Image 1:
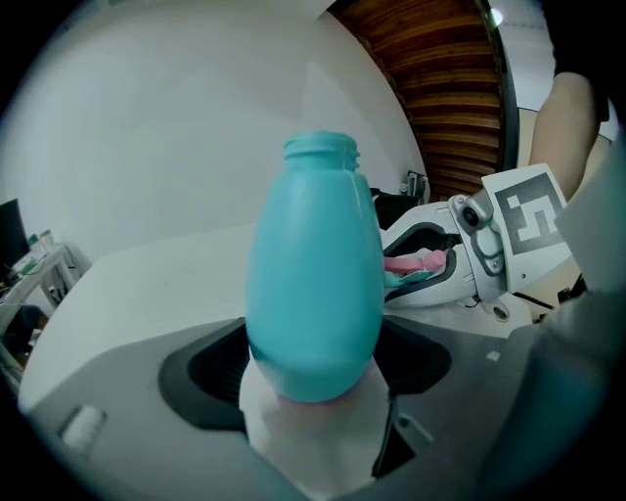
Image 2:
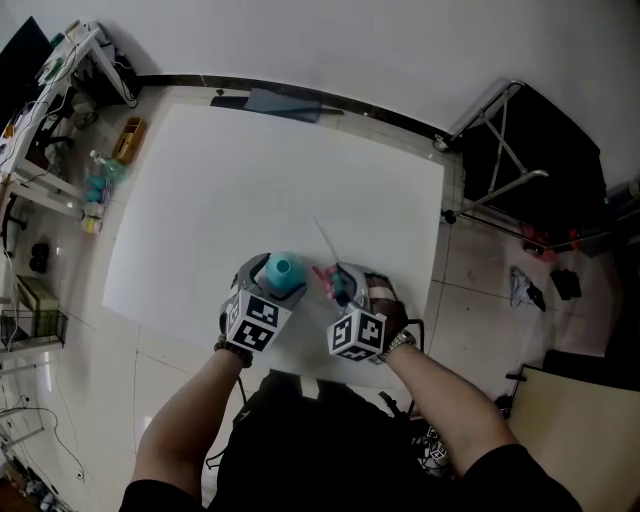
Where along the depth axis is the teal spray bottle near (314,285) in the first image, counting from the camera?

I'd estimate 0.063 m.

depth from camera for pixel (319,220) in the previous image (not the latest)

Its depth is about 0.062 m.

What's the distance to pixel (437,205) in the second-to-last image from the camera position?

It's roughly 0.128 m from the lens.

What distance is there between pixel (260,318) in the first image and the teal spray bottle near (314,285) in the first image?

They're about 0.032 m apart.

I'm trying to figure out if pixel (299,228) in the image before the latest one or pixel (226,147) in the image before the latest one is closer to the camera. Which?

Pixel (299,228) in the image before the latest one is in front.

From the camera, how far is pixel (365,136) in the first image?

Roughly 1.175 m.

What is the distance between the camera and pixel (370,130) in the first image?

Close to 1.173 m.

